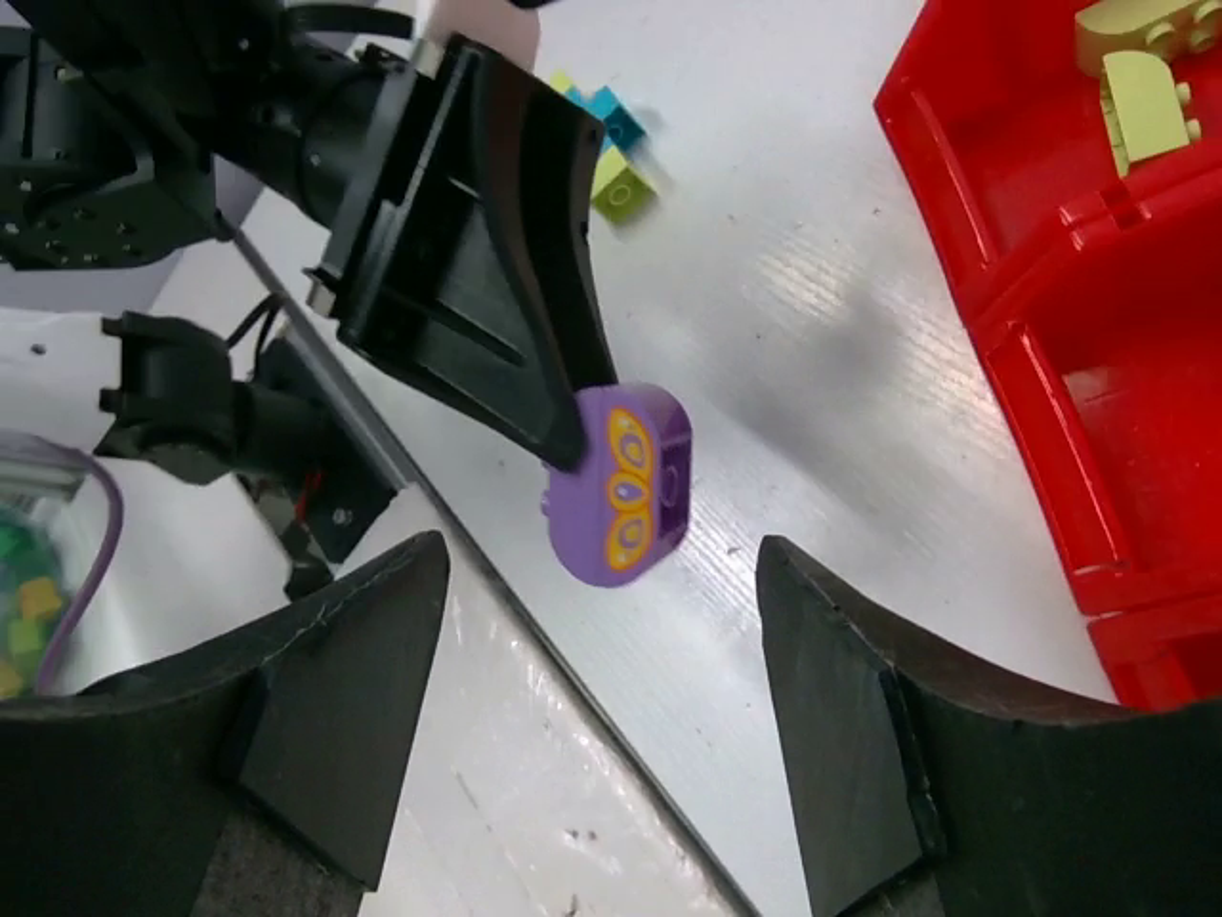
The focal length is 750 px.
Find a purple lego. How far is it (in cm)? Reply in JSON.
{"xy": [617, 514], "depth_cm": 23.0}
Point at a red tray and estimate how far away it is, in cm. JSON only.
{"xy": [1083, 272], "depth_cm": 25.0}
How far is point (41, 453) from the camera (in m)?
0.681
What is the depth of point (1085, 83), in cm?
32.1
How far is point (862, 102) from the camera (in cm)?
37.6
